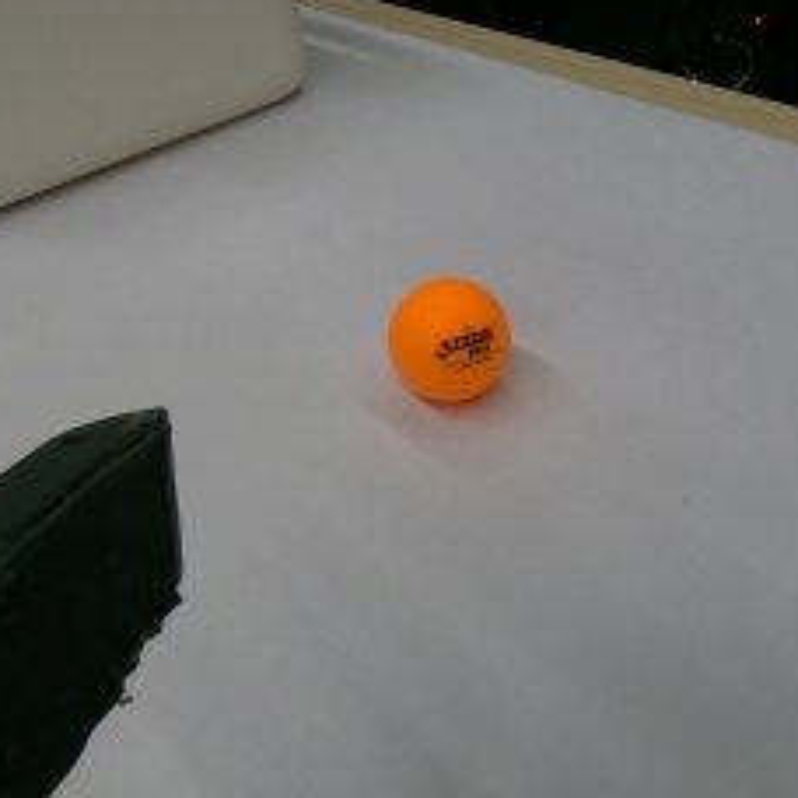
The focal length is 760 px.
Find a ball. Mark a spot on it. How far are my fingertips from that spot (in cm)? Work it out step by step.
Where the fingertips would meet: at (531, 422), depth ≈ 11.2 cm
Ball: at (449, 337), depth ≈ 22.9 cm
Ahead = object depth - fingertip depth = 22.9 - 11.2 = 11.7 cm
Right of the fingertips ≈ -1.5 cm
Down from the fingertips ≈ -1.8 cm
Straight-line distance = √(ahead² + right² + down²) = √(11.7² + (-1.5)² + (-1.8)²) = 11.9 cm
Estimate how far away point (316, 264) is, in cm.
32.1
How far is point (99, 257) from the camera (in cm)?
33.4
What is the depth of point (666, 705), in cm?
17.4
